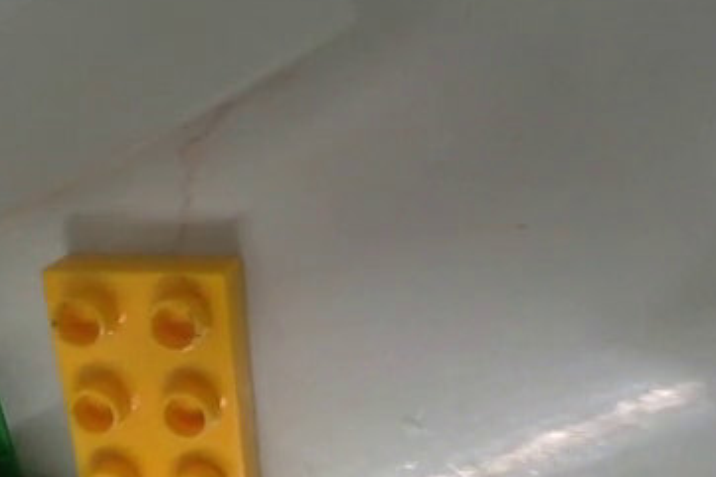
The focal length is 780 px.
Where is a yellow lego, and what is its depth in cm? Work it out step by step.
Pixel: (151, 347)
Opposite edges: (72, 432), (253, 416)
Size in pixels = sqrt((253 - 72)**2 + (432 - 416)**2) = 182 px
Real size ~ 3.1 cm
Depth = focal length * real size / size in pixels = 780 * 3.1 / 182 = 13.3 cm
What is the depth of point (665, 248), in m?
0.12
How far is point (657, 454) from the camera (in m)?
0.14
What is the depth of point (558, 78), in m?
0.12
